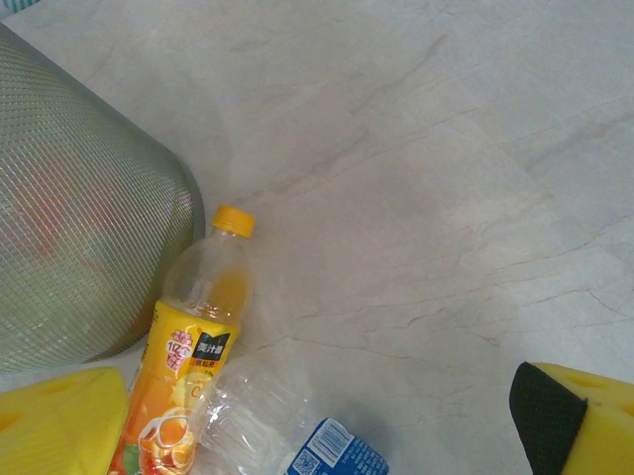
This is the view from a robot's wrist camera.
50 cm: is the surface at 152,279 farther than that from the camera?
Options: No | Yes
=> No
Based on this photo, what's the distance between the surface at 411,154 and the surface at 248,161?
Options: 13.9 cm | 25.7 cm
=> 13.9 cm
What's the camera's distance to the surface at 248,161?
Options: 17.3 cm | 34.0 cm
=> 34.0 cm
